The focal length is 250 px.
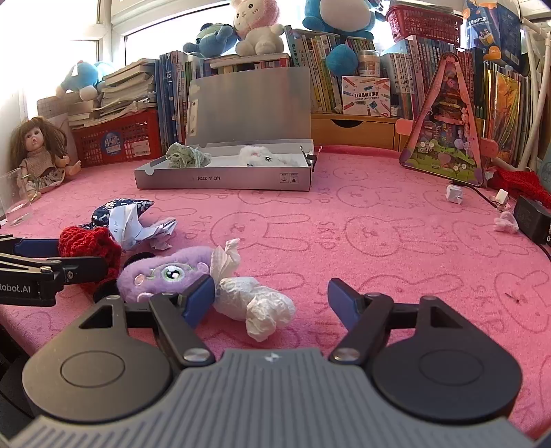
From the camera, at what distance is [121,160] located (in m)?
0.674

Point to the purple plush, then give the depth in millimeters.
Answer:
[165, 272], 151 millimeters

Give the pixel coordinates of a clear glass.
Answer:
[14, 200]

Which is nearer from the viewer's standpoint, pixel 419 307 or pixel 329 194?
pixel 419 307

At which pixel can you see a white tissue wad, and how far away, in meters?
(255,303), 0.116 meters

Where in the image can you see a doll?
[38, 152]

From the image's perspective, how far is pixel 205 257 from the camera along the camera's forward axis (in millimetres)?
173

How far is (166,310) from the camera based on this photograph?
7.9 cm

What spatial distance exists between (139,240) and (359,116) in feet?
1.744

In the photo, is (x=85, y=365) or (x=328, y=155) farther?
(x=328, y=155)

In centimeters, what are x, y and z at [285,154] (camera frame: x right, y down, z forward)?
(2.8, -14.1, 54.8)

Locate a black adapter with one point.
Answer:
(534, 221)

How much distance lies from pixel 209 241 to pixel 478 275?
0.854 ft

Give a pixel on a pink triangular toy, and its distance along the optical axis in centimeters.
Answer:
(451, 138), 38.3 centimeters

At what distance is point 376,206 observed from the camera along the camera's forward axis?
1.009 feet

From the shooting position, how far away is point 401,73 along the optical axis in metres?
0.483

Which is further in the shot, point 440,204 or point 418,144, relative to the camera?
point 418,144

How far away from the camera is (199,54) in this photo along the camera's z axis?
59.8cm

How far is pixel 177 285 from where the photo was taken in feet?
0.460

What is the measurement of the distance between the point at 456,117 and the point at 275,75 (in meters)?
0.409

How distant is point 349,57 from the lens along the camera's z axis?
491mm

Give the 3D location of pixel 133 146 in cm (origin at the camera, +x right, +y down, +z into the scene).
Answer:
(-40.4, -21.2, 64.9)

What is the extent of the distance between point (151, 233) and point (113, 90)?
0.642m
